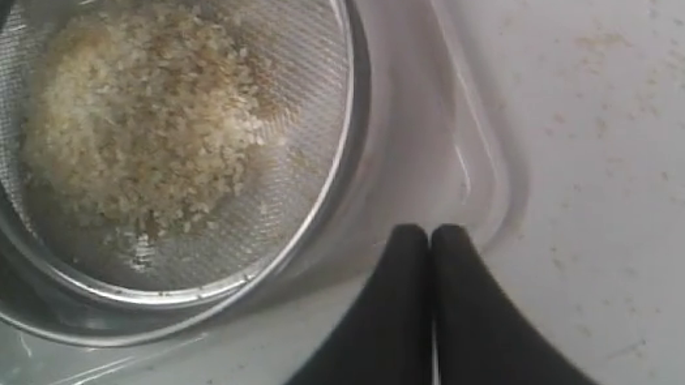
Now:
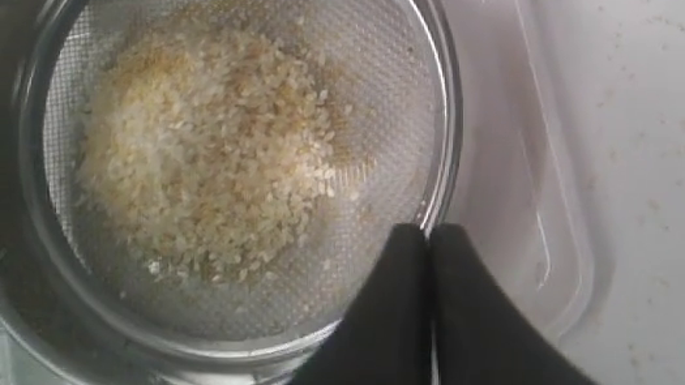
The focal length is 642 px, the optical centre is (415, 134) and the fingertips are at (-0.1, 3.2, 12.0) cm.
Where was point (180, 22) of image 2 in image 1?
[104, 3]
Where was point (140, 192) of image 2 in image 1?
[78, 158]
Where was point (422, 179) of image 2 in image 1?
[343, 119]
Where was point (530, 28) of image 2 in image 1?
out of view
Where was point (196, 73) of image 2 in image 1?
[119, 43]
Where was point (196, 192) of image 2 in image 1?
[130, 151]
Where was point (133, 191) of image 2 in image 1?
[72, 158]
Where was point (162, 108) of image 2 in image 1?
[89, 76]
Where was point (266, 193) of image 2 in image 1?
[199, 148]
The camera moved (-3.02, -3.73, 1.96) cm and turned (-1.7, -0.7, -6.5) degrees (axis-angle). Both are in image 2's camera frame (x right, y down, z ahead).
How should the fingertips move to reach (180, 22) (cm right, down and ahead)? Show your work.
In image 1: (104, 3)
Lens distortion: small
With the camera's turn undone = (104, 3) rotated by (1.7, 0.7, 6.5) degrees = (129, -50)
Parallax in y = -50 - 22 = -72 px
Pixels from centre = -50 - 134 = -184 px
Depth = (focal length * move down - pixels from centre * move ahead) / parallax = (642 * (-3.73) - (-184) * 1.96) / (-72) = (-2394.66 - (-360.64)) / (-72) = -2034.02 / (-72) = 28.3 cm
Right of the camera = (x - centre x) * depth / focal length = (180 - 415) * 28.3 / 642 = -10.4 cm
Down from the camera = (y - centre y) * depth / focal length = (22 - 134) * 28.3 / 642 = -4.9 cm
From the fingertips = (right, down, depth) - fingertips = (-10.4, -4.9, 28.3) - (-0.1, 3.2, 12.0) = (-10.3, -8.1, 16.3) cm
Between the fingers? no
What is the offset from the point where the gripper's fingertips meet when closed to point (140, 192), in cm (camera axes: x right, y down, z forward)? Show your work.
In image 1: (78, 158)
Lens distortion: small
With the camera's turn undone = (78, 158) rotated by (1.7, 0.7, 6.5) degrees = (88, 101)
Parallax in y = 101 - 192 = -91 px
Pixels from centre = 101 - 134 = -33 px
Depth = (focal length * move down - pixels from centre * move ahead) / parallax = (642 * (-3.73) - (-33) * 1.96) / (-91) = (-2394.66 - (-64.68)) / (-91) = -2329.98 / (-91) = 25.6 cm
Right of the camera = (x - centre x) * depth / focal length = (140 - 415) * 25.6 / 642 = -11.0 cm
Down from the camera = (y - centre y) * depth / focal length = (192 - 134) * 25.6 / 642 = 2.3 cm
From the fingertips = (right, down, depth) - fingertips = (-11.0, 2.3, 25.6) - (-0.1, 3.2, 12.0) = (-10.9, -0.9, 13.6) cm
Between the fingers? no
